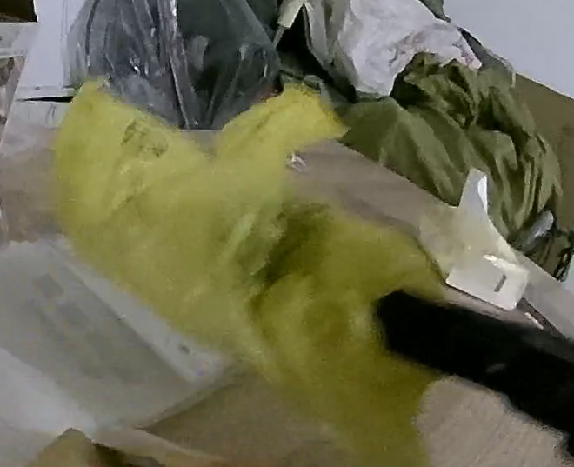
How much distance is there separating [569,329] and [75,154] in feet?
1.910

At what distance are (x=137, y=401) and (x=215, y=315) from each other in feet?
0.326

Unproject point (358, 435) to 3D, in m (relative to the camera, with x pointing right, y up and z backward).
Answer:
(0.022, -0.054, -0.139)

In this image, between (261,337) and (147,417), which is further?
(147,417)

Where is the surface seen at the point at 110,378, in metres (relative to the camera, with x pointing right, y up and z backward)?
(-0.074, -0.061, -0.210)

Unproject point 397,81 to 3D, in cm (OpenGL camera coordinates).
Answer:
(24.8, 32.7, -110.2)

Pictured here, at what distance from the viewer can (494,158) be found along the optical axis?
3.081ft

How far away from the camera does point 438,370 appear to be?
0.474ft

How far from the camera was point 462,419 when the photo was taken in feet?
1.041

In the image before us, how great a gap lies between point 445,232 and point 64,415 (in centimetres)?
46.2

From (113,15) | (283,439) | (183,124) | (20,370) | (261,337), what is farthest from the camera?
(183,124)

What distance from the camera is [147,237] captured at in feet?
0.428

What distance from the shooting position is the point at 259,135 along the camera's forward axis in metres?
0.205

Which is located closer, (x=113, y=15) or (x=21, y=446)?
(x=21, y=446)

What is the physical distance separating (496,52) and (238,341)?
2.189 metres

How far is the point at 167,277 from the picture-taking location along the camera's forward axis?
13.0 centimetres

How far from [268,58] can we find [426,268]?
766 mm

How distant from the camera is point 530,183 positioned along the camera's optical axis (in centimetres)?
94.8

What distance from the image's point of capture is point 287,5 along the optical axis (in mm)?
999

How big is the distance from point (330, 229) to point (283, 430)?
125 millimetres

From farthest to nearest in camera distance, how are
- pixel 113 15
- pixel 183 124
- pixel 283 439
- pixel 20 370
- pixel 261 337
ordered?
pixel 183 124, pixel 113 15, pixel 283 439, pixel 20 370, pixel 261 337

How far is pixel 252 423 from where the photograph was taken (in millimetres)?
236

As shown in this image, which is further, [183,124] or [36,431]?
[183,124]
